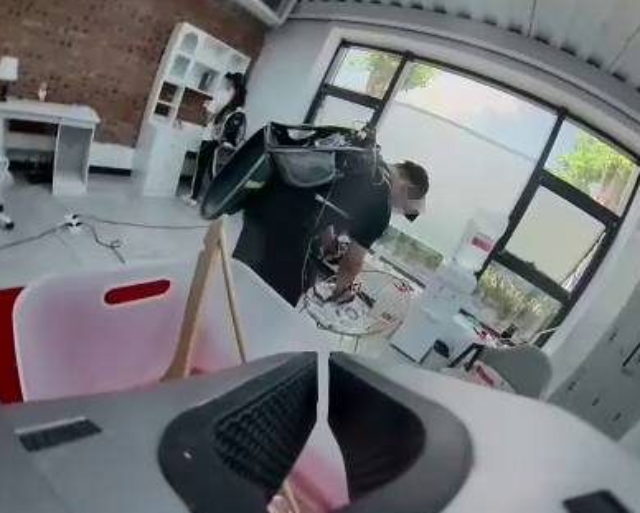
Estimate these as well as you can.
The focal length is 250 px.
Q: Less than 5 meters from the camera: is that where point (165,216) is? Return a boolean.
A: true
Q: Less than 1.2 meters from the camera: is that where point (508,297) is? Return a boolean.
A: false
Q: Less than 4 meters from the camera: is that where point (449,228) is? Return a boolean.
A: true
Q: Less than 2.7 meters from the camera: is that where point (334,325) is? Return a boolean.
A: true
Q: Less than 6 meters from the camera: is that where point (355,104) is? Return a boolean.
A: true
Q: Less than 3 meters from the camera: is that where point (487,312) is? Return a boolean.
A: true
